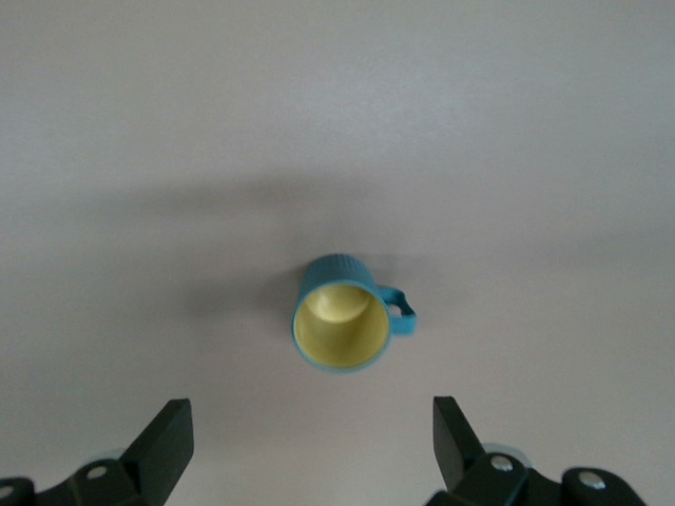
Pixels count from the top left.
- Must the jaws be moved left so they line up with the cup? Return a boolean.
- false
